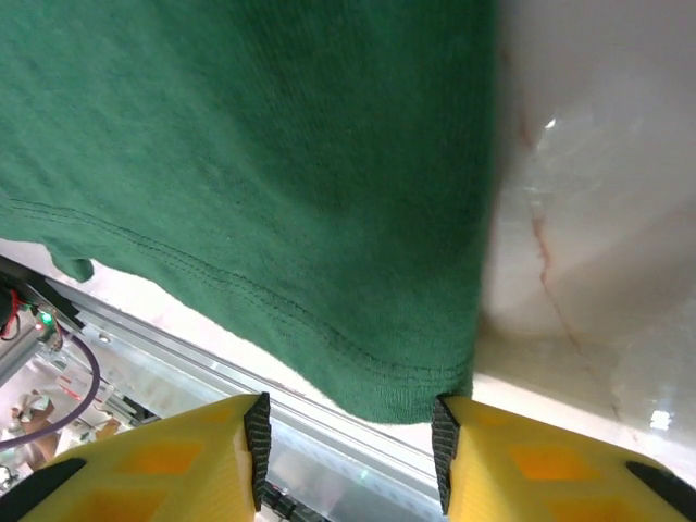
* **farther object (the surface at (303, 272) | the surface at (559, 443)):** surface at (303, 272)
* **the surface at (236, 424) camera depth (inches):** 3
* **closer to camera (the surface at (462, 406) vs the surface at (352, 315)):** surface at (462, 406)
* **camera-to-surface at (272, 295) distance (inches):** 5
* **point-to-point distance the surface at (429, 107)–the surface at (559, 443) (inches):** 2
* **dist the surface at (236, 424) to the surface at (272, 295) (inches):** 2
